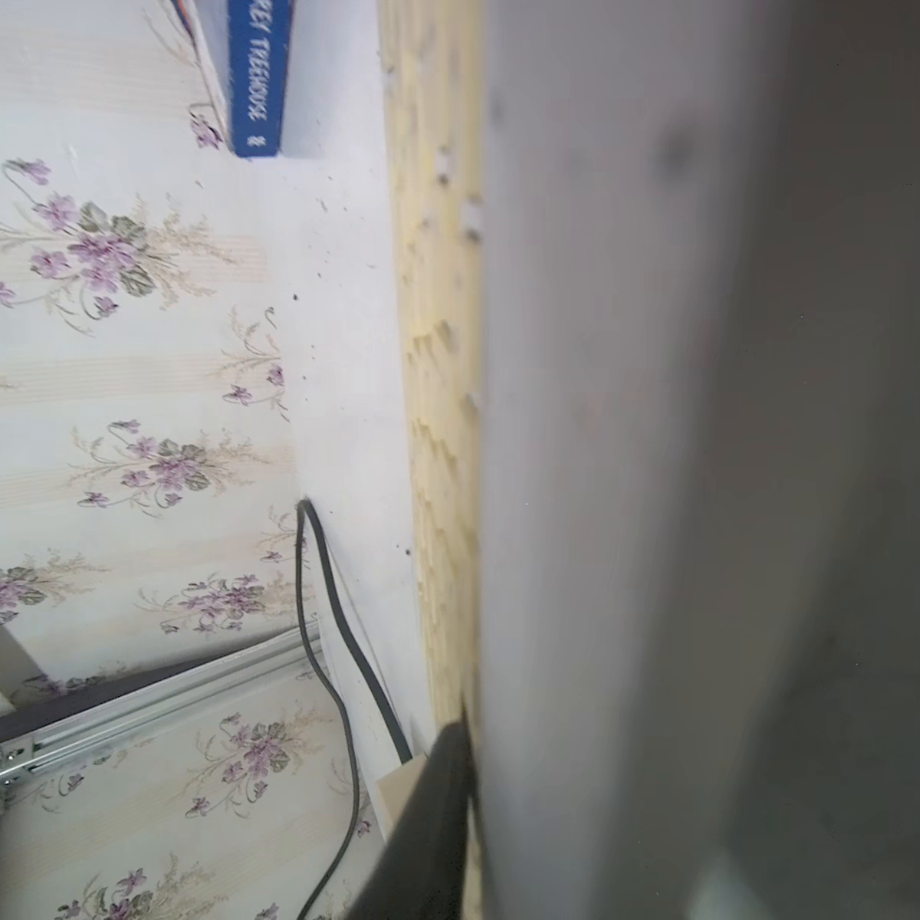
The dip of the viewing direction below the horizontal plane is 24 deg.
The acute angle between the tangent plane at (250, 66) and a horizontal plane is 89 deg.
